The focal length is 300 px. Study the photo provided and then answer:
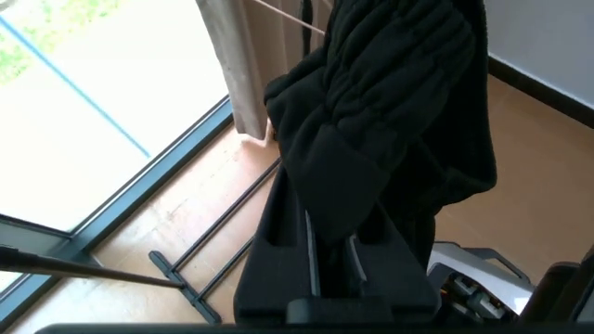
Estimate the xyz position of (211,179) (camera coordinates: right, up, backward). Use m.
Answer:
(-0.357, -0.059, -1.331)

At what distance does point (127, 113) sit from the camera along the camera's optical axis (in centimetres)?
110.4

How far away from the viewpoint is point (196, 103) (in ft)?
4.34

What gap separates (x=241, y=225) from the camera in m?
1.25

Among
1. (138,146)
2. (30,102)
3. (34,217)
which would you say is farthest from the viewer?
(138,146)

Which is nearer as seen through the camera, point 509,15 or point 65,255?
point 65,255

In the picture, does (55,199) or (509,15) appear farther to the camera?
(509,15)

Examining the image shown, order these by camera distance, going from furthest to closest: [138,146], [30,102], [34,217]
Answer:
[138,146]
[34,217]
[30,102]

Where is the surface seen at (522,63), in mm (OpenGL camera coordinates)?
(1101, 491, -1442)

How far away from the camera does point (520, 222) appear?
1.23 meters

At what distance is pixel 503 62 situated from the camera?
4.900 feet

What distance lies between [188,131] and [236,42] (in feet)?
1.96

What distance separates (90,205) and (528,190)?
1818mm

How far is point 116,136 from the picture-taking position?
3.724 feet

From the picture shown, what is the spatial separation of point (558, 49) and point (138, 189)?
74.07 inches

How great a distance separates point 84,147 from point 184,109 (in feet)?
1.29

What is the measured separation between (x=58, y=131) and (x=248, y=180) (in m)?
0.68

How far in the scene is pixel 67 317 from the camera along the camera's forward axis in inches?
43.84

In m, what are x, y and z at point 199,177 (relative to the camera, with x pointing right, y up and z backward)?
(-0.411, -0.051, -1.336)

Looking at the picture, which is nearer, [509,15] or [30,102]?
[30,102]

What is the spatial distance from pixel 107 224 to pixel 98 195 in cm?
12.6

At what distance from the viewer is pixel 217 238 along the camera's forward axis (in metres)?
1.23

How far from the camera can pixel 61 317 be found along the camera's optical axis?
111.4 centimetres
